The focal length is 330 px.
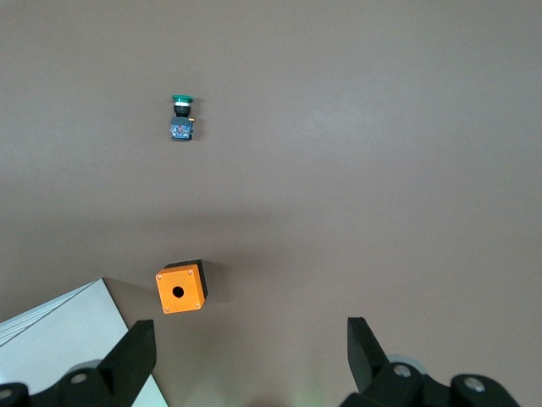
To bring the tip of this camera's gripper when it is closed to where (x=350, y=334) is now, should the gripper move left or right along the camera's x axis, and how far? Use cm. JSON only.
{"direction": "right", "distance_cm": 4.5}

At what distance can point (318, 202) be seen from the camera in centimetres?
63.7

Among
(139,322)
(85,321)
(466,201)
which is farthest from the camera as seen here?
(466,201)

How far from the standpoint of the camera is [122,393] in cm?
11.9

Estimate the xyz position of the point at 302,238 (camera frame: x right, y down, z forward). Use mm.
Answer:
(59, 67, 649)

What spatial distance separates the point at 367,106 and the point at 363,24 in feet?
0.475

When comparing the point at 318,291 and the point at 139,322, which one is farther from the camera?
the point at 318,291

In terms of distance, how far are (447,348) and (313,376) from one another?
0.929 ft

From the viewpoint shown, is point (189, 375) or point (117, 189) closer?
point (117, 189)

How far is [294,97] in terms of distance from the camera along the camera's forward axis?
2.001 ft

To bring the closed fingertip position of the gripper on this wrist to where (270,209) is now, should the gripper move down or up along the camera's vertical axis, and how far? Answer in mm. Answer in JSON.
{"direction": "up", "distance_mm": 50}

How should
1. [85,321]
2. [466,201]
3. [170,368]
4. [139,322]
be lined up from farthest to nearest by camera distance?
[170,368]
[466,201]
[85,321]
[139,322]

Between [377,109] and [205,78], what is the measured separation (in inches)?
12.84

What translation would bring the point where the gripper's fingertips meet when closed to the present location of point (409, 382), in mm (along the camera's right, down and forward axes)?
(52, -6, -66)

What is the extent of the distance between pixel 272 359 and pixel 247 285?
0.563 feet

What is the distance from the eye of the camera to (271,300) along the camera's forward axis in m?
0.671

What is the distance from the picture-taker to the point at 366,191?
2.070ft

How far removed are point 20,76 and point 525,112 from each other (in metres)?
0.950

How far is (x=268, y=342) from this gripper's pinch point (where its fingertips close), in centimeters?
57.0

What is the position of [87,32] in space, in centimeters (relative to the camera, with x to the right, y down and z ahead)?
(-34.6, -32.1, 60.6)

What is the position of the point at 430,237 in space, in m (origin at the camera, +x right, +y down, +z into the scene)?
(0.309, 0.065, 0.639)

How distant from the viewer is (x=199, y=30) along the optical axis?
599 mm

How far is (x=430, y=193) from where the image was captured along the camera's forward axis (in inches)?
24.67

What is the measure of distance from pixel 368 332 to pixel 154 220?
59.2 cm

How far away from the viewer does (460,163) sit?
616 millimetres

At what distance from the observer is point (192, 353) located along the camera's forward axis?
27.36 inches

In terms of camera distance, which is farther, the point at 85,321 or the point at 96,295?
the point at 96,295
